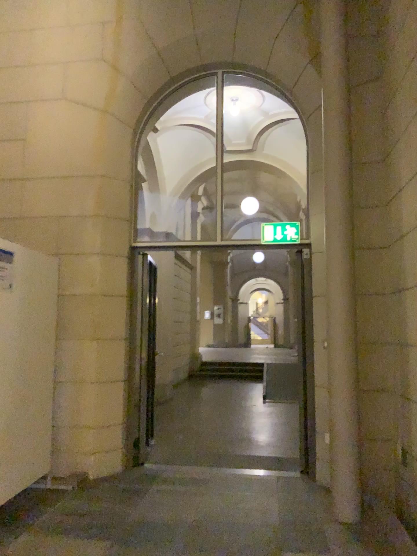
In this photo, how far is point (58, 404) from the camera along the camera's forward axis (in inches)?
163

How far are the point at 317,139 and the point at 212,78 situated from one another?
1.30 m

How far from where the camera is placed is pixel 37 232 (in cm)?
447

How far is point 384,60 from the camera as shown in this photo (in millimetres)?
3719

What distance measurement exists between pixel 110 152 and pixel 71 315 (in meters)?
1.62

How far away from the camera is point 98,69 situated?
4602mm

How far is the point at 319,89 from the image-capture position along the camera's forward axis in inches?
148

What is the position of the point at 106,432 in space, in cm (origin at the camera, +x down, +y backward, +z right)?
(147, -425, -93)

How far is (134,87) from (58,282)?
2.06 meters

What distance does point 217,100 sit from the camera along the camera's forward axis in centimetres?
468

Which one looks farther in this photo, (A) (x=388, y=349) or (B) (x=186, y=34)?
(B) (x=186, y=34)

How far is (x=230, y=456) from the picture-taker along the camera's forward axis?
4.73 meters

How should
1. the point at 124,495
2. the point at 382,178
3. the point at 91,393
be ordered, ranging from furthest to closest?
the point at 91,393, the point at 382,178, the point at 124,495

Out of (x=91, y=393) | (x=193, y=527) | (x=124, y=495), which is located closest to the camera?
(x=193, y=527)

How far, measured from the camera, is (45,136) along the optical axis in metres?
4.60

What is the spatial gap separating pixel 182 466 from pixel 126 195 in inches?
105

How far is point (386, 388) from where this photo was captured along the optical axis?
3.81 metres

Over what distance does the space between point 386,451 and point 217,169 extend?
2967 millimetres

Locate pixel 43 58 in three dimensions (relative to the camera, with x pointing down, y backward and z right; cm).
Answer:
(-215, -468, -166)

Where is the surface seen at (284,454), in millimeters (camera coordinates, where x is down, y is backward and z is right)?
(1896, -4836, 801)

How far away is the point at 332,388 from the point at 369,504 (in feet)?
3.26

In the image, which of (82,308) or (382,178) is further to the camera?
(82,308)
